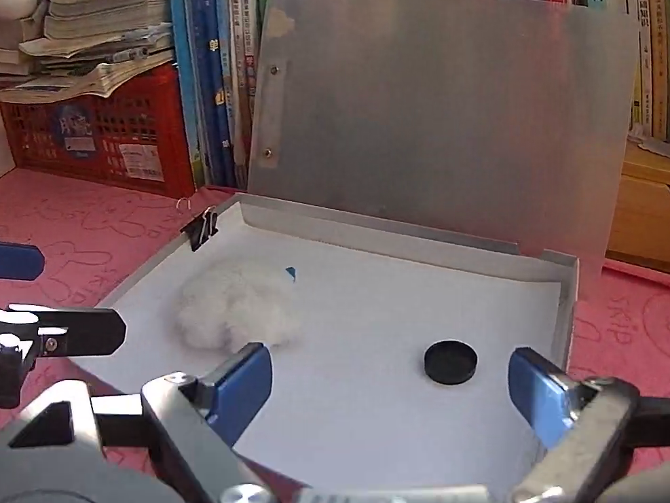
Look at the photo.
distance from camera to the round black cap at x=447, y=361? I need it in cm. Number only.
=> 30.8
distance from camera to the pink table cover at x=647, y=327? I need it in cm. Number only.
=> 33.8
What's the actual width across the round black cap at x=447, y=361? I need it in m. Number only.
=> 0.033
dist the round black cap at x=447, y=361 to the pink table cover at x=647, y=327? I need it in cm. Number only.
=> 15.8
